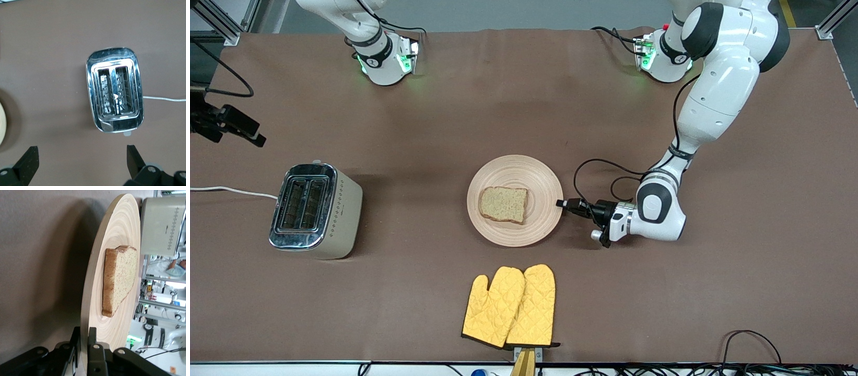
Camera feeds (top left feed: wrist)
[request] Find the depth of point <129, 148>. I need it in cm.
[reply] 14.7 centimeters.
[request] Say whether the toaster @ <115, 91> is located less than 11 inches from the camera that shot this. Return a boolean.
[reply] False
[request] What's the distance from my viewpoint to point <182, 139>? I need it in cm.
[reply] 61.7 centimeters.
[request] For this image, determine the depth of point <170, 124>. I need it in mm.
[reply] 614 millimeters.
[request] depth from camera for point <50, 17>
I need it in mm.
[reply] 608 millimeters.
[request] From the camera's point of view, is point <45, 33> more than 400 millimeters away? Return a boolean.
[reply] True
